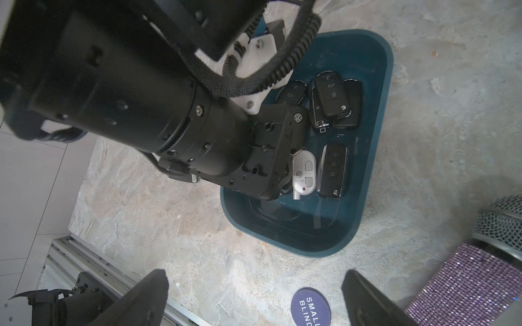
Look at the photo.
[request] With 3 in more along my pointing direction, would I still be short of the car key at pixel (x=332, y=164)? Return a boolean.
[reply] True
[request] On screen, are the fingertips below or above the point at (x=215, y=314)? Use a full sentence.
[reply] In the camera image, the fingertips are above the point at (x=215, y=314).
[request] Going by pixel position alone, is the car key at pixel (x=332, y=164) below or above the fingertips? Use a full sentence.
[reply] The car key at pixel (x=332, y=164) appears above the fingertips in the picture.
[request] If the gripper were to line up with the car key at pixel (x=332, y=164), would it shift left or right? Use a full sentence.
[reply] The car key at pixel (x=332, y=164) lies to the gripper's right.
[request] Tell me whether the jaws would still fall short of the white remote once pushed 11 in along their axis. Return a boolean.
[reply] False
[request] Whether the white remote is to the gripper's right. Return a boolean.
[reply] True
